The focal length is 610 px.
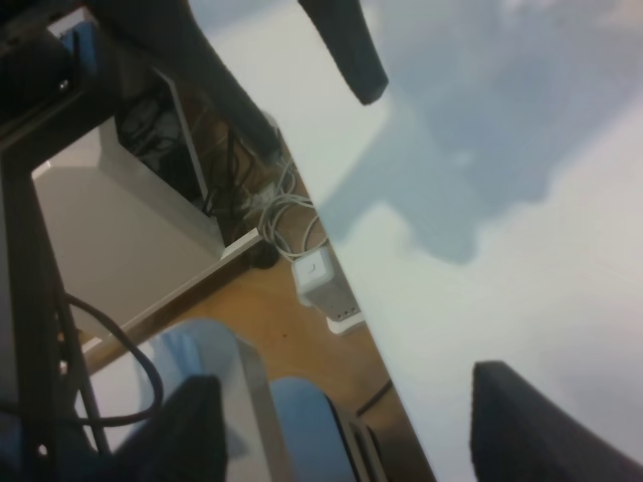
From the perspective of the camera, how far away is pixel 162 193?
4.149ft

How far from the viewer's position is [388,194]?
0.970ft

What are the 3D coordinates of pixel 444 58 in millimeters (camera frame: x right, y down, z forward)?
(63, -96, 322)

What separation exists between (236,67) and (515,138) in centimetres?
21.1

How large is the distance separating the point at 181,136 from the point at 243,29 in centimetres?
124.3

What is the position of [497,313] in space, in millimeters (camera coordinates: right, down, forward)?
(68, 28, 240)

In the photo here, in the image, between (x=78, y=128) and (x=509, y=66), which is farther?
(x=78, y=128)

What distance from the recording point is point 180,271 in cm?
132.8

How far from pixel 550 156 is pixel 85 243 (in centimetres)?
107.9

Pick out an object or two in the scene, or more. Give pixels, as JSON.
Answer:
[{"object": "white power adapter", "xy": [319, 277]}]

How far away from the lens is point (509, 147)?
275 millimetres

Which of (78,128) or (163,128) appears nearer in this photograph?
(78,128)

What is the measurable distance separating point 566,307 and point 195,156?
4.716 ft

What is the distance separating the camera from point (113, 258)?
123.9cm

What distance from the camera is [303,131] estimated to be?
34.8 cm

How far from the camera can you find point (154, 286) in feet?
4.392

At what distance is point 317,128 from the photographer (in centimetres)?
34.3

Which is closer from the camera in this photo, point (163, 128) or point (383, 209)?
point (383, 209)
